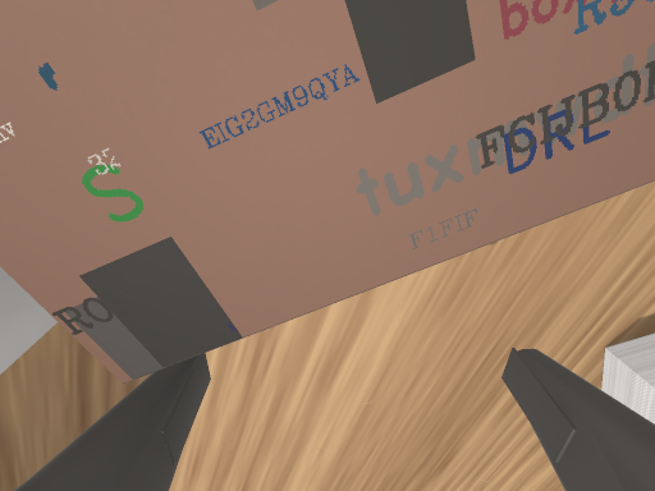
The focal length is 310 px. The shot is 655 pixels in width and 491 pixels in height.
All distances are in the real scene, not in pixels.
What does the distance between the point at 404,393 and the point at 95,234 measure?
149 millimetres

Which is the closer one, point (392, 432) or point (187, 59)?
point (187, 59)

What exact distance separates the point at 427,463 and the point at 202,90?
216mm

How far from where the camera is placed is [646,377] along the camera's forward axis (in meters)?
0.131

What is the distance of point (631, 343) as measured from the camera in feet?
0.476

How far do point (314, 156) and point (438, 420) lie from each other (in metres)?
0.171

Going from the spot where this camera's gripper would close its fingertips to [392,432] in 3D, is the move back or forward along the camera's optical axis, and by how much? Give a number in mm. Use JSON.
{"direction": "forward", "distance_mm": 76}

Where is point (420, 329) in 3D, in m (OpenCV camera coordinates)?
(0.040, 0.037, 0.134)

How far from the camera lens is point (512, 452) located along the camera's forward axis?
180mm

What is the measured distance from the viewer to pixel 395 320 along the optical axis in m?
0.131

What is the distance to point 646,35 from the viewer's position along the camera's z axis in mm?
37

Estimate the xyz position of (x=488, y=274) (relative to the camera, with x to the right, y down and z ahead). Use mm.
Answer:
(65, 12, 124)

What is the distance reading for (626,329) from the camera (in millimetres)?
144

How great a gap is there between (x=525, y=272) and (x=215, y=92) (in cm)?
13.3

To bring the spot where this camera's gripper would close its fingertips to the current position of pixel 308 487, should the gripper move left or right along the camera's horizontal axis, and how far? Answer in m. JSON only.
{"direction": "left", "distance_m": 0.020}

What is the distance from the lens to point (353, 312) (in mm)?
127

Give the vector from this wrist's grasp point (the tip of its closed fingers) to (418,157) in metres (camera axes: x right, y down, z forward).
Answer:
(0.003, -0.045, -0.047)

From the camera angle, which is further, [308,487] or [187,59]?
[308,487]

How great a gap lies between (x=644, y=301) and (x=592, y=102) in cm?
15.1

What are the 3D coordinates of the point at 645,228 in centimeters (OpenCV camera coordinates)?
(12.5, -0.7, 12.1)

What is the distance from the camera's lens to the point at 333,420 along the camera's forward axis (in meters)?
0.155

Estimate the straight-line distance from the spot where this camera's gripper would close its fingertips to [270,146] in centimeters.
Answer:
6.9

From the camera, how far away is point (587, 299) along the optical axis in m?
0.134

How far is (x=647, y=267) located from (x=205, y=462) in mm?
228

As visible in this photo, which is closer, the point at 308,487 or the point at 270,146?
the point at 270,146
